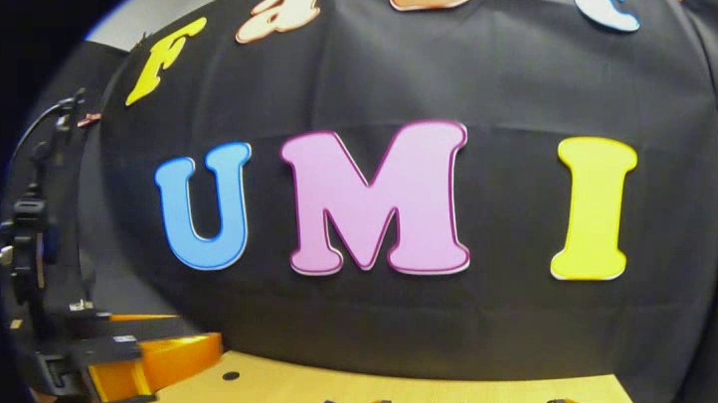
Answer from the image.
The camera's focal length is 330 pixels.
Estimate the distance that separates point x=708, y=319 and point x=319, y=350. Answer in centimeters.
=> 99.9 centimeters
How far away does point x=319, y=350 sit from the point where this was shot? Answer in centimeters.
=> 71.9 centimeters
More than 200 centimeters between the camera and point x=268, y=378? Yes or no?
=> no
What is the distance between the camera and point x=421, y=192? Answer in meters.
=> 0.574 meters
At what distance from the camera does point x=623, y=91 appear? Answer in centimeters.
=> 44.0 centimeters
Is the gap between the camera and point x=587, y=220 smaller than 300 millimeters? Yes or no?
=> no
